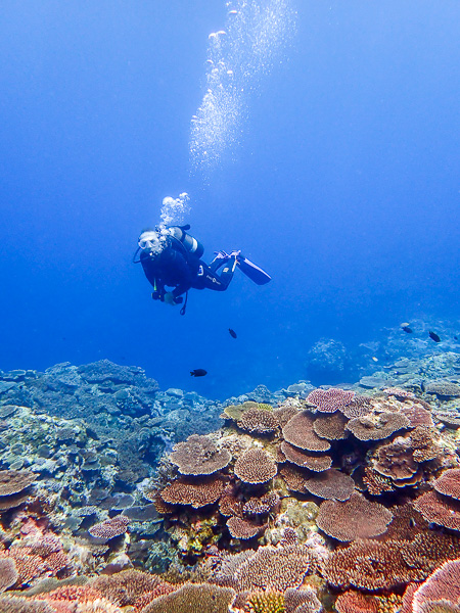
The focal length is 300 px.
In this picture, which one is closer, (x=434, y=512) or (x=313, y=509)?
(x=434, y=512)

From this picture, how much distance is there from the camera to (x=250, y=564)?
3104mm

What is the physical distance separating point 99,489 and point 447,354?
61.1 feet

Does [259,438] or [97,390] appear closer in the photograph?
[259,438]

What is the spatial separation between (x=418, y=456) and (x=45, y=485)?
729cm

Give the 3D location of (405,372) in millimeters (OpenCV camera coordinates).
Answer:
(8598, 3234, 14664)

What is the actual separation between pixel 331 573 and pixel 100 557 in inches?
186

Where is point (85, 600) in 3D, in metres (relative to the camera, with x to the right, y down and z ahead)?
(-1.47, 2.99, 3.04)

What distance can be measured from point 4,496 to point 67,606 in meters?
4.01

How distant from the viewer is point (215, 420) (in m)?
12.4

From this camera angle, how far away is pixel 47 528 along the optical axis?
19.0 ft

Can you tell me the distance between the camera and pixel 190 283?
11477mm

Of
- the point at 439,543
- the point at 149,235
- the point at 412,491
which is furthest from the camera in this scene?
the point at 149,235

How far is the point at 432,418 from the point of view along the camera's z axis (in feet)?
16.7

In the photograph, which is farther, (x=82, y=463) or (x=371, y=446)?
(x=82, y=463)

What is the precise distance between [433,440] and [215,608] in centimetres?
352

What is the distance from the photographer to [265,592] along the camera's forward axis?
2.64 m

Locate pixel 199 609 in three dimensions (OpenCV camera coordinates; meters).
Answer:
(-0.25, 2.54, 2.51)

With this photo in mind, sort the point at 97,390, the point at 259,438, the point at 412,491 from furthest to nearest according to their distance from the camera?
1. the point at 97,390
2. the point at 259,438
3. the point at 412,491

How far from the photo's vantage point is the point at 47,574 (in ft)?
14.4

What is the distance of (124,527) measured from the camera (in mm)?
6020

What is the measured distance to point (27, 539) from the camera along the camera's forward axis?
5.18m

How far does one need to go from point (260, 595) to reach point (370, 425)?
2.72 meters
